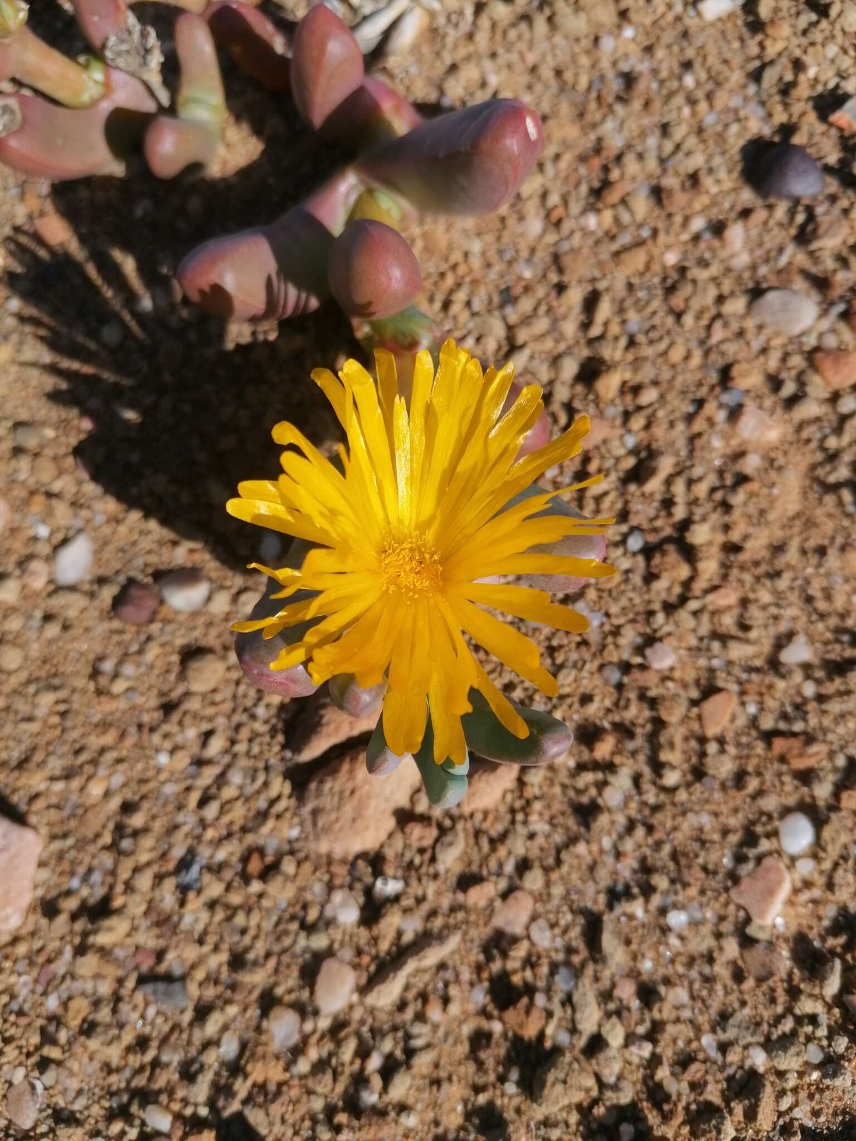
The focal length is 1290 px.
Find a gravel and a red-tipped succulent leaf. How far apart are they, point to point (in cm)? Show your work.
Gravel: pixel (786, 312), depth ≈ 16.6 cm
Red-tipped succulent leaf: pixel (460, 159), depth ≈ 13.7 cm
Offset across the image ≈ 4.4 cm
Depth offset = 16.6 − 13.7 = 2.9 cm
Straight-line distance = √(offset across the image² + depth offset²) = √(4.4² + 2.9²) = 5.3 cm
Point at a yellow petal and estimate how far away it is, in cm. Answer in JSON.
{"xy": [504, 643], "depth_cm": 11.9}
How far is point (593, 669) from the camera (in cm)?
15.7
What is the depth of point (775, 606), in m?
0.158
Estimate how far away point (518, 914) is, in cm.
14.9
